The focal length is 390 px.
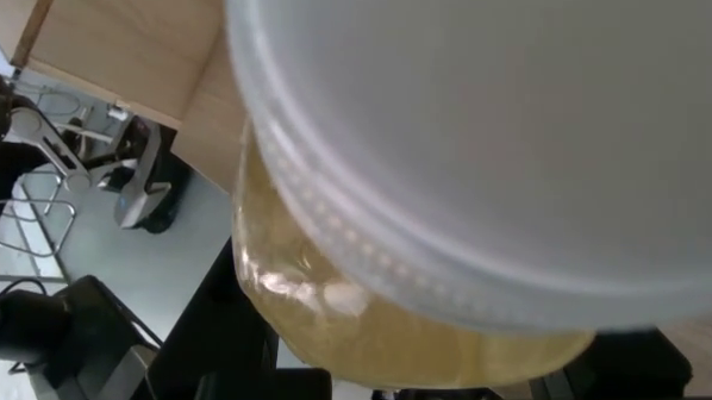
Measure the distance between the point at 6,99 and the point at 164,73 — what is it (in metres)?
1.215

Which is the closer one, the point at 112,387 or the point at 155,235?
the point at 112,387

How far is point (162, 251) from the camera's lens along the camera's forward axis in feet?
6.388

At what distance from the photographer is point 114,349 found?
45.8 centimetres

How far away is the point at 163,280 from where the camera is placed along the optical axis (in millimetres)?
1885

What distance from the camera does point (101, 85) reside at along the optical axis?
2.176 ft

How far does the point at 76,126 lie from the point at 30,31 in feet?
7.033

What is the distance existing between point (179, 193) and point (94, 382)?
61.93 inches

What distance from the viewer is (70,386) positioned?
46.3 cm

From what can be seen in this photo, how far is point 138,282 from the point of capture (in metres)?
1.992

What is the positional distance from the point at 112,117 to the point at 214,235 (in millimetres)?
1162

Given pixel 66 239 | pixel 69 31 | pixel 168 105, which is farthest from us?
pixel 66 239

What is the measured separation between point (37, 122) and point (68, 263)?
4.398 ft

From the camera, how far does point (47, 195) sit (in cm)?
277.8

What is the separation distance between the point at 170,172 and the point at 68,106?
1242mm

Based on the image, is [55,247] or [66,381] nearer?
[66,381]

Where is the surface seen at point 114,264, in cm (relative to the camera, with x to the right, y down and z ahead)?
(-135.7, 36.6, 216.7)

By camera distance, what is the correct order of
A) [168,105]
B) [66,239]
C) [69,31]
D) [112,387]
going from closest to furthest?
[112,387] < [69,31] < [168,105] < [66,239]

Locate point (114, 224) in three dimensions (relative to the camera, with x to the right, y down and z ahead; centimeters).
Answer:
(-142.1, 14.5, 227.1)

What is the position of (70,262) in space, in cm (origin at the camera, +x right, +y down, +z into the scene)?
(-184.7, 40.6, 248.5)

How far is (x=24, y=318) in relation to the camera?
17.96 inches

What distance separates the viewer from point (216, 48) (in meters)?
0.752
